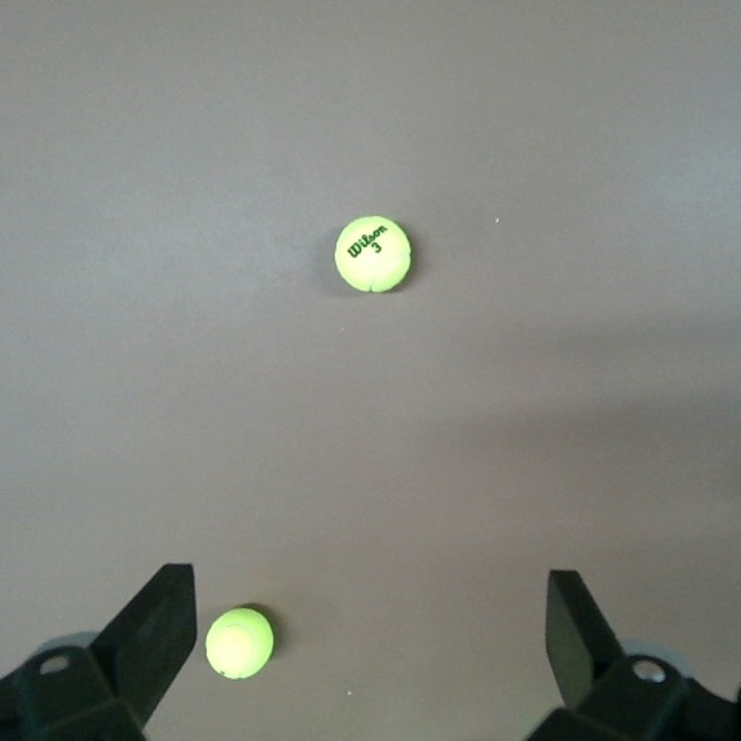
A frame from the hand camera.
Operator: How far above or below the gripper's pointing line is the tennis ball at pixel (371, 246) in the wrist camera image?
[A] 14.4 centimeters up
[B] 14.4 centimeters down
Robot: A
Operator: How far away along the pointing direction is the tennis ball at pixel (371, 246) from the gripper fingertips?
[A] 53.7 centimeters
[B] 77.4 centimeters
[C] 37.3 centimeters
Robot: C
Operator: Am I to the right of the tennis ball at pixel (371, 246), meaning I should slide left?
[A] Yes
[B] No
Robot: A
